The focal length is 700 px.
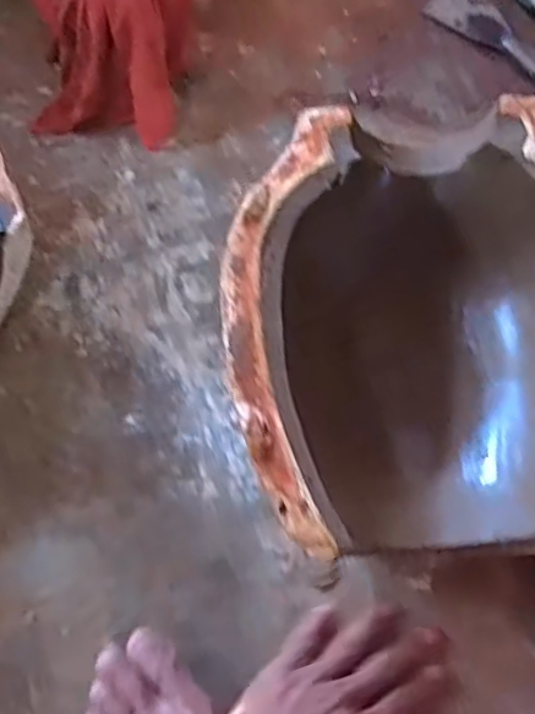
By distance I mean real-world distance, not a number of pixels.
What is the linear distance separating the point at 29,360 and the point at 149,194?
0.198 m

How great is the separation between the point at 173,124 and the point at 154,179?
0.060 metres

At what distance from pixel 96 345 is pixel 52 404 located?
0.063 m

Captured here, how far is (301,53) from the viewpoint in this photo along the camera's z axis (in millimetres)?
749

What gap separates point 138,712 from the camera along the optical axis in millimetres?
476

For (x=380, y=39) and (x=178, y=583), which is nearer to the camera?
(x=178, y=583)

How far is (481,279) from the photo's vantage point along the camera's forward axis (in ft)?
1.941

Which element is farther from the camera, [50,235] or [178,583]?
[50,235]

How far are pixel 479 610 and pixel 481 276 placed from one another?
272 millimetres

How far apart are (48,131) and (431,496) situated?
516 mm

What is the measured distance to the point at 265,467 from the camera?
46.0cm

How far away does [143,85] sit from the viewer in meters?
0.680

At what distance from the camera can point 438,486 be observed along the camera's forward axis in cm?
52.6

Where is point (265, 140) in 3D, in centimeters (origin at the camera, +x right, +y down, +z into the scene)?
(-0.2, -22.1, 71.2)

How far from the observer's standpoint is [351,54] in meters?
0.751

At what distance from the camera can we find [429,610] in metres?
0.540

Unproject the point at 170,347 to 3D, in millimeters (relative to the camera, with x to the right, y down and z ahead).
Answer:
(-86, -9, 622)

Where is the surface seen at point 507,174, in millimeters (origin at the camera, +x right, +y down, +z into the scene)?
(185, -140, 531)

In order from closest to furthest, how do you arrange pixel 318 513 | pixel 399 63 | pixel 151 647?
pixel 318 513 → pixel 151 647 → pixel 399 63

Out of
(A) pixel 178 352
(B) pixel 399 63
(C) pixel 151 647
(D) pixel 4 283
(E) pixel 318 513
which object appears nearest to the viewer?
(E) pixel 318 513

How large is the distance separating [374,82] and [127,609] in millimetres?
570

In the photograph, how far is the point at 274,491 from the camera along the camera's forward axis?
45.7 cm
